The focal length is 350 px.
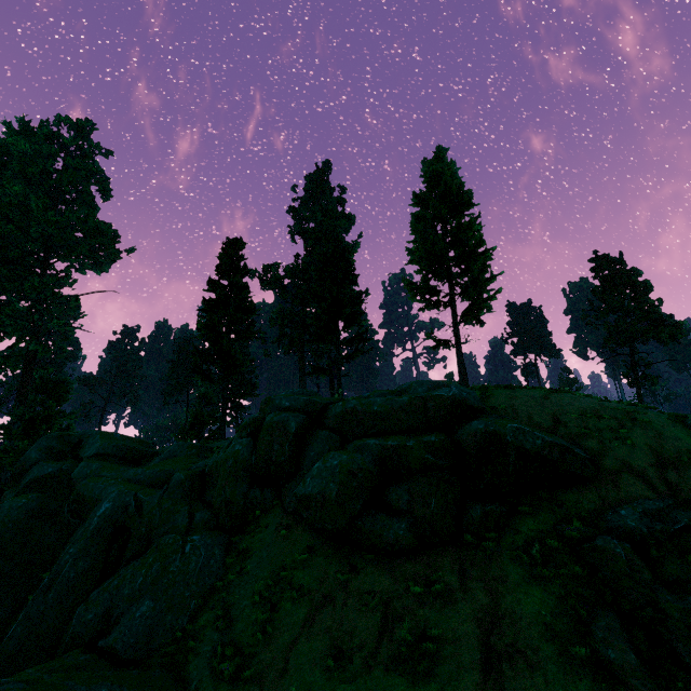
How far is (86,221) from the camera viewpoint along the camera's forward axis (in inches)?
1695

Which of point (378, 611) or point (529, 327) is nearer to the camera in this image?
point (378, 611)

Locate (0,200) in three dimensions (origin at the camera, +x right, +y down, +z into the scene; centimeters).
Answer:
(-4702, -1979, 4709)

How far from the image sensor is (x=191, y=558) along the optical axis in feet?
37.4

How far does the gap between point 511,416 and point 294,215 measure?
40.2 metres

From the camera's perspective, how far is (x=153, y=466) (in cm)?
1681

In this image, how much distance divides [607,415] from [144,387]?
87775 millimetres

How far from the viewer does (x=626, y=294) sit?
38281 mm

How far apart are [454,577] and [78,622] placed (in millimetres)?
11680

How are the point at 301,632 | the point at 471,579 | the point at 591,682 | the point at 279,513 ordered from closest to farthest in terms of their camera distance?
the point at 591,682, the point at 471,579, the point at 301,632, the point at 279,513

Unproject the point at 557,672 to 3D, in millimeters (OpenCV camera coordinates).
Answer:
(3718, 5724, 6055)

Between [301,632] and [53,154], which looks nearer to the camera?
[301,632]

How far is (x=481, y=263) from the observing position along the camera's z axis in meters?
17.7

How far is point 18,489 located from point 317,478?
1809 cm

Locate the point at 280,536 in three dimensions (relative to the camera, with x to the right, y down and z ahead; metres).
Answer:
(-2.06, 6.02, 10.91)

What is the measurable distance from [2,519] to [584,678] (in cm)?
1978

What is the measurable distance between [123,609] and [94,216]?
48.3 meters

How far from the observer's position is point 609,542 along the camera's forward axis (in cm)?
708

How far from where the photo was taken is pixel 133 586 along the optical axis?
1140 cm

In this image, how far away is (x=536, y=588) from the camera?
7148 mm

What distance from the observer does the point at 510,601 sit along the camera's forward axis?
7.11m

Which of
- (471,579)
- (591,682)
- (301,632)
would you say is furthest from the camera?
(301,632)

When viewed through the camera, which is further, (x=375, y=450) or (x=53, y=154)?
(x=53, y=154)
